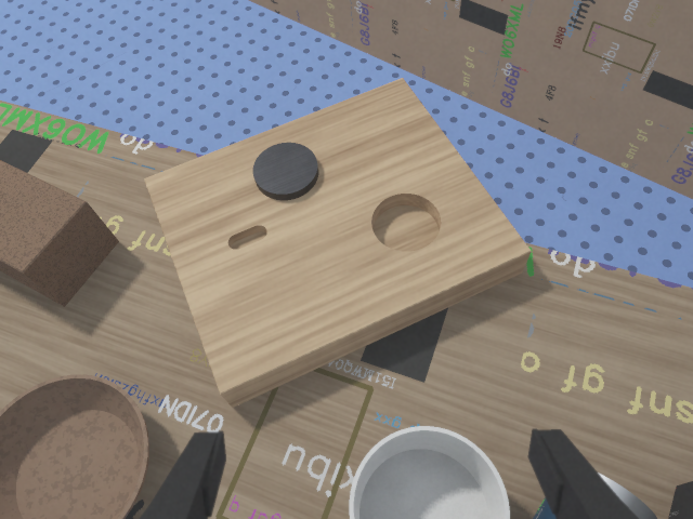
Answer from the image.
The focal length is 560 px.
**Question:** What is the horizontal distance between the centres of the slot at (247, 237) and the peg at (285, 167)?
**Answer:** roughly 51mm

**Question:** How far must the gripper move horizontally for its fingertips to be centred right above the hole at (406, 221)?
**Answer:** roughly 152mm

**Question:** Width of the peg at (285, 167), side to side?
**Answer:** roughly 41mm

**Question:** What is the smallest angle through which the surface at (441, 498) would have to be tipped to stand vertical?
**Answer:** roughly 90 deg

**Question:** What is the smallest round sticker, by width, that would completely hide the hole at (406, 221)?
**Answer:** roughly 41mm

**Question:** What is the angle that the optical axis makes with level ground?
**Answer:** roughly 61 deg

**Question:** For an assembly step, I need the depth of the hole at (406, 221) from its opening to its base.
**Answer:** roughly 13mm

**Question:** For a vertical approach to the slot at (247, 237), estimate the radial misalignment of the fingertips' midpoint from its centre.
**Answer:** roughly 162mm

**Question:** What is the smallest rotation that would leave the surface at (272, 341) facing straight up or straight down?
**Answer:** roughly 0 deg

